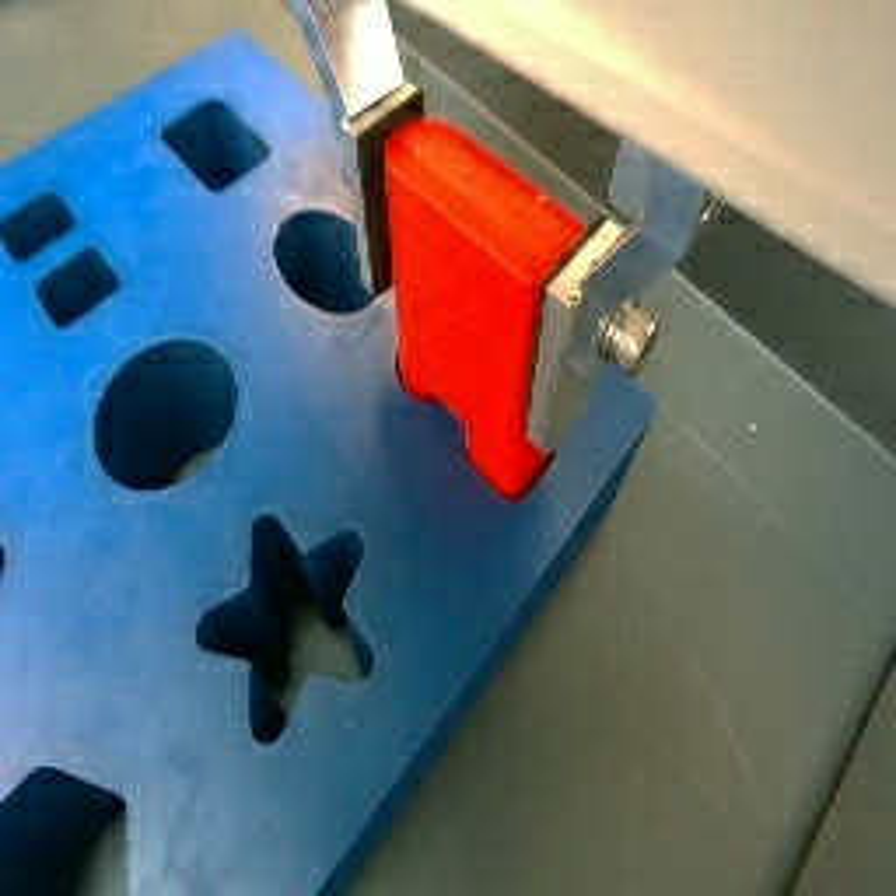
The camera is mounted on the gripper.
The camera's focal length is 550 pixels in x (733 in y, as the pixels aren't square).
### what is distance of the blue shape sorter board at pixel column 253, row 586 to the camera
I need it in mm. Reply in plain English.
The distance from the camera to the blue shape sorter board at pixel column 253, row 586 is 142 millimeters.

